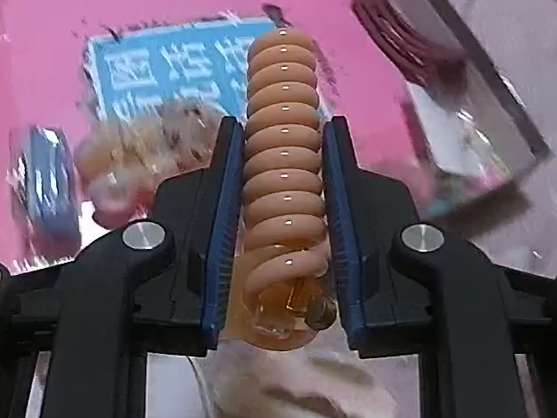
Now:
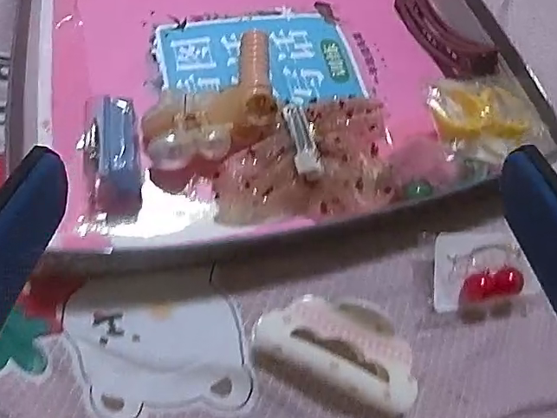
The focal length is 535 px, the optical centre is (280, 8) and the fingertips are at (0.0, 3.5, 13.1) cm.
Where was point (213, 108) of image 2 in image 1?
[154, 134]
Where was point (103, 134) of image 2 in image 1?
[31, 173]
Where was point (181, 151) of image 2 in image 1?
[123, 190]
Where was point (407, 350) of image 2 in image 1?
[389, 400]
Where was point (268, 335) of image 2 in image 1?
[234, 395]
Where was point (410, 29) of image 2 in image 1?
[369, 31]
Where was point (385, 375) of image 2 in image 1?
out of view
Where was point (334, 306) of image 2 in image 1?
[305, 360]
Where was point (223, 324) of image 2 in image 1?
[184, 384]
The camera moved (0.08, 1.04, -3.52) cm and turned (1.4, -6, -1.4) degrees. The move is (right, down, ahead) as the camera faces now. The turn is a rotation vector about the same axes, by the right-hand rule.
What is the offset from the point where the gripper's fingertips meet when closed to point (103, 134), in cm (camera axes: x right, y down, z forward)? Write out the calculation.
Match in image 1: (31, 173)
Lens distortion: too large to triangulate
Estimated depth ~ 23.8 cm
Right of the camera ~ -8.4 cm
Down from the camera ~ 6.0 cm
Offset = (right, down, depth) - fingertips = (-8.4, 6.0, 23.8) - (0.0, 3.5, 13.1) = (-8.4, 2.5, 10.7) cm
Between the fingers? no
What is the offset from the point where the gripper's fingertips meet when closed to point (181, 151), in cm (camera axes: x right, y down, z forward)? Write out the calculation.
Match in image 1: (123, 190)
Lens distortion: too large to triangulate
Estimated depth ~ 25.5 cm
Right of the camera ~ -4.9 cm
Down from the camera ~ 7.1 cm
Offset = (right, down, depth) - fingertips = (-4.9, 7.1, 25.5) - (0.0, 3.5, 13.1) = (-4.9, 3.6, 12.4) cm
Between the fingers? no
